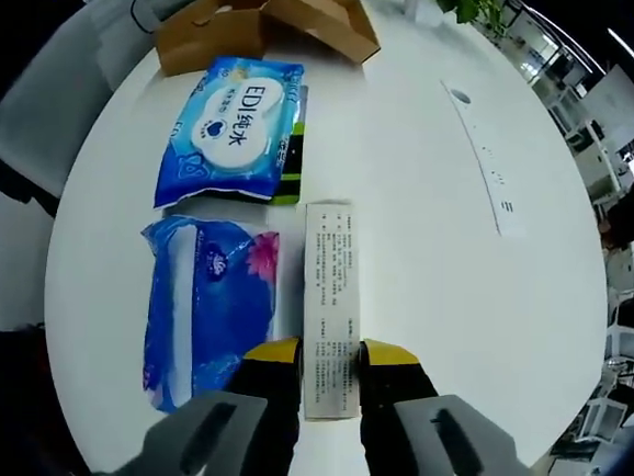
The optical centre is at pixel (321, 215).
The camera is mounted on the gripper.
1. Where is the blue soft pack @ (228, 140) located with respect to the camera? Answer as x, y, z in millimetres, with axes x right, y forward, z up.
(-82, 164, 73)
